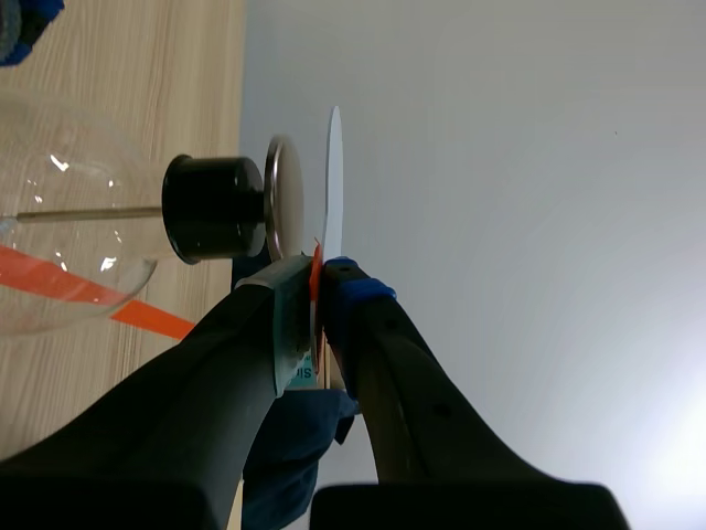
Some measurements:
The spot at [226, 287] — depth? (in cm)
About 52.4 cm
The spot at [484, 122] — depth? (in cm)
About 92.7 cm
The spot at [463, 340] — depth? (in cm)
About 115.1 cm
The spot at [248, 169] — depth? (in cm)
About 15.0 cm
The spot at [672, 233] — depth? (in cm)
About 102.1 cm
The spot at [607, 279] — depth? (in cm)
About 107.3 cm
